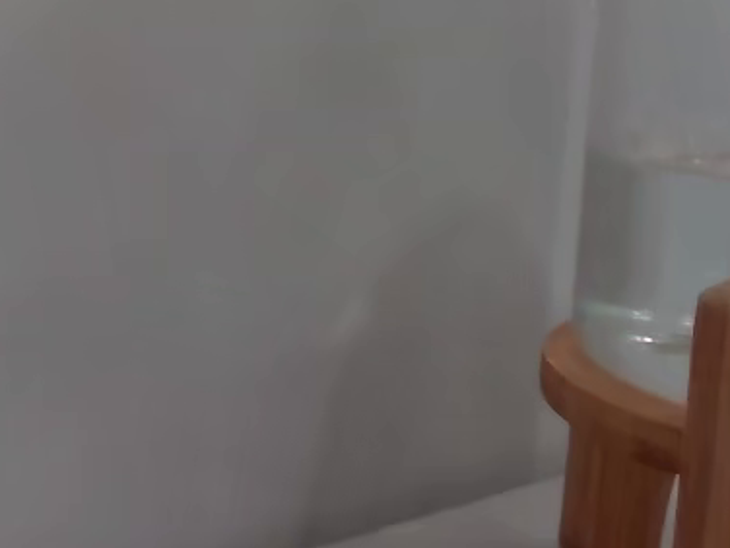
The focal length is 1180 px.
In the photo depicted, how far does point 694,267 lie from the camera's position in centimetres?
29.3

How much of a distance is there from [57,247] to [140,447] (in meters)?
0.07

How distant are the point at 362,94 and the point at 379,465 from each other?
14.4 centimetres

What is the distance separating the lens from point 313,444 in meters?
0.43

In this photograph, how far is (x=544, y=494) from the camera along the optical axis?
0.49 m

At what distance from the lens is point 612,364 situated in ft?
1.04

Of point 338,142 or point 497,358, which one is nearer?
point 338,142

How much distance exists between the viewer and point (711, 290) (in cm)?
25.3

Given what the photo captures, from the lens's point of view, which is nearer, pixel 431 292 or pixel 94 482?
pixel 94 482

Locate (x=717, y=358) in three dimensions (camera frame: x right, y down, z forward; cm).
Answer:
(7.4, 1.8, 25.1)

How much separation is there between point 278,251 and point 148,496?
0.09 metres

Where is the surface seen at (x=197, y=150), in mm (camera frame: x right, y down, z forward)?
(-53, -39, 369)

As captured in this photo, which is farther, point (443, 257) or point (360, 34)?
point (443, 257)

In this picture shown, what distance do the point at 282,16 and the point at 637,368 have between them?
0.522 ft

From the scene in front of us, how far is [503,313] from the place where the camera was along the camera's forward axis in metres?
0.47

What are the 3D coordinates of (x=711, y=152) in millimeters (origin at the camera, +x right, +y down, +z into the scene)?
(88, -31, 300)

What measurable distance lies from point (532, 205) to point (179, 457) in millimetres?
172

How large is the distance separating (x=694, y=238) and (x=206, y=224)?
15.8 cm

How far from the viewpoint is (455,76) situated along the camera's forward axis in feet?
1.40

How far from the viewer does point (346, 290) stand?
0.42 meters

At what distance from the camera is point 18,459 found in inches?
14.17

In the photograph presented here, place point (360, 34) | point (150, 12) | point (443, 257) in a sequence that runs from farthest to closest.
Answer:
point (443, 257), point (360, 34), point (150, 12)

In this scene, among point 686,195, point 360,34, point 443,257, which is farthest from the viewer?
point 443,257
